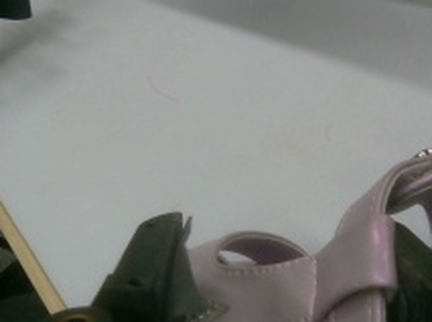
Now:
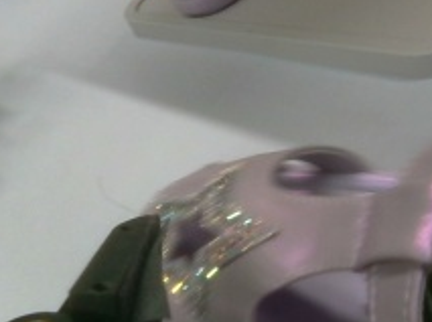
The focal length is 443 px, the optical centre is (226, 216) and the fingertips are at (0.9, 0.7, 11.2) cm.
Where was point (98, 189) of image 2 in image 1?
[149, 84]
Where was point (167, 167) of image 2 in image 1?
[213, 69]
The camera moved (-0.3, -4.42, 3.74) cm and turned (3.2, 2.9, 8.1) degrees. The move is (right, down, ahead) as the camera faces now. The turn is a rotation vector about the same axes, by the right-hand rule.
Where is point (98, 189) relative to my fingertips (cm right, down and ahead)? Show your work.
Match in image 1: (149, 84)
Lens distortion: small
With the camera's turn undone = (149, 84) rotated by (-3.2, -2.9, -8.1) degrees = (111, 123)
Shift in y = 123 - 189 = -66 px
Pixels from centre = 123 - 216 = -93 px
Depth = (focal length * move down - pixels from centre * move ahead) / shift = (443 * (-4.42) - (-93) * 3.74) / (-66) = (-1958.06 - (-347.82)) / (-66) = -1610.24 / (-66) = 24.4 cm
Right of the camera = (x - centre x) * depth / focal length = (98 - 226) * 24.4 / 443 = -7.1 cm
Down from the camera = (y - centre y) * depth / focal length = (189 - 216) * 24.4 / 443 = -1.5 cm
From the fingertips = (right, down, depth) - fingertips = (-7.1, -1.5, 24.4) - (0.9, 0.7, 11.2) = (-8.0, -2.2, 13.2) cm
Would the fingertips close on that exact spot? no
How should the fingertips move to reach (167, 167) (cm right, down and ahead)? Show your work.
Match in image 1: (213, 69)
Lens distortion: small
With the camera's turn undone = (213, 69) rotated by (-3.2, -2.9, -8.1) degrees = (172, 100)
Shift in y = 100 - 167 = -67 px
Pixels from centre = 100 - 216 = -116 px
Depth = (focal length * move down - pixels from centre * move ahead) / shift = (443 * (-4.42) - (-116) * 3.74) / (-67) = (-1958.06 - (-433.84)) / (-67) = -1524.22 / (-67) = 22.7 cm
Right of the camera = (x - centre x) * depth / focal length = (167 - 226) * 22.7 / 443 = -3.0 cm
Down from the camera = (y - centre y) * depth / focal length = (167 - 216) * 22.7 / 443 = -2.5 cm
From the fingertips = (right, down, depth) - fingertips = (-3.0, -2.5, 22.7) - (0.9, 0.7, 11.2) = (-3.9, -3.2, 11.5) cm
Would the fingertips close on that exact spot? no
